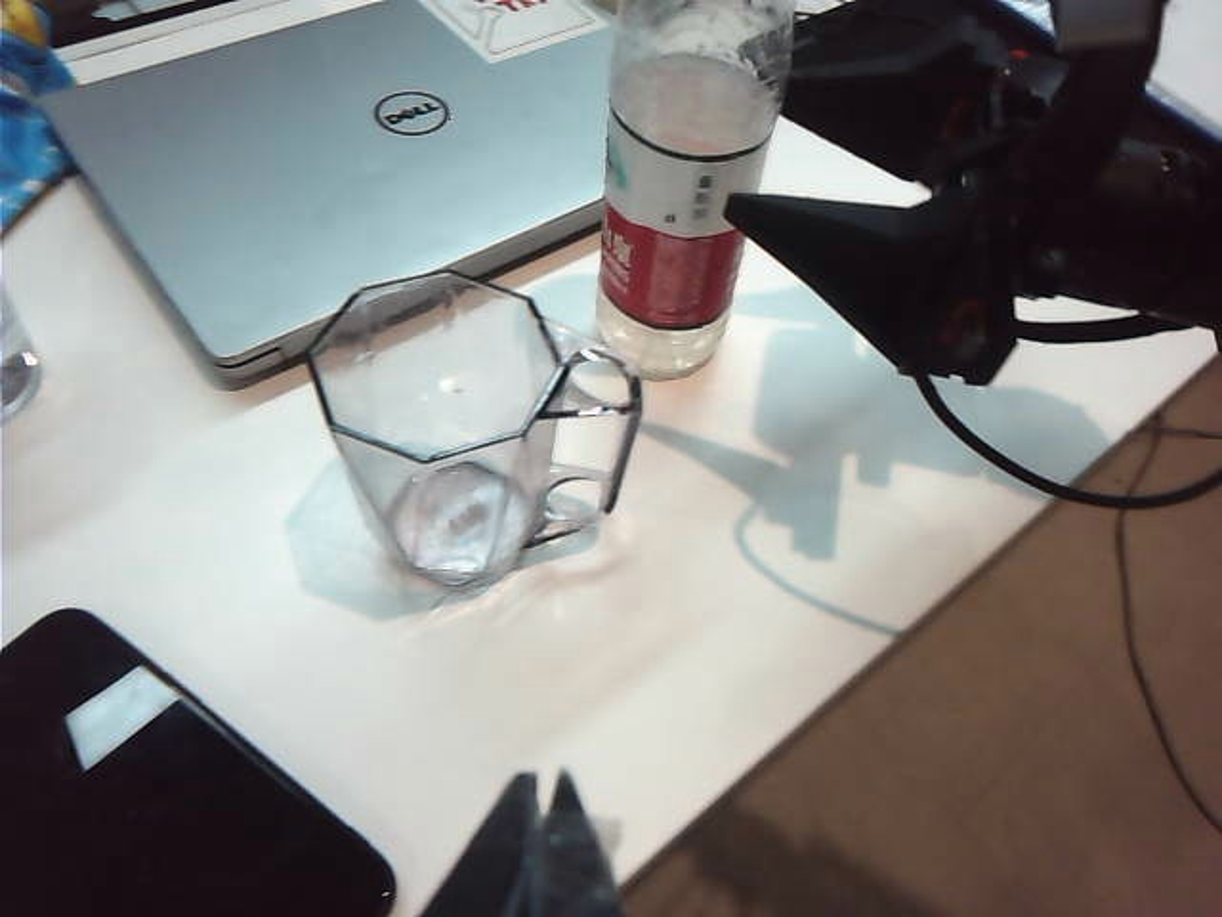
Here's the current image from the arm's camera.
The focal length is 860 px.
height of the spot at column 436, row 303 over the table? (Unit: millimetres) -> 93 millimetres
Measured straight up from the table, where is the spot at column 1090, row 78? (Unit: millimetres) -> 186 millimetres
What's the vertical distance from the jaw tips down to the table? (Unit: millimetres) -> 215 millimetres
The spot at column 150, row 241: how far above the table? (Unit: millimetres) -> 20 millimetres
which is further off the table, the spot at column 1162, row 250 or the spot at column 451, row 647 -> the spot at column 1162, row 250
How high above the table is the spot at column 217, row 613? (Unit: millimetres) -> 0 millimetres
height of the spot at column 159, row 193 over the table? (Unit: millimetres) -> 20 millimetres
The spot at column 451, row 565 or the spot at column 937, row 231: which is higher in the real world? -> the spot at column 937, row 231
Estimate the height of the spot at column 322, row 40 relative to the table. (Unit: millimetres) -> 20 millimetres
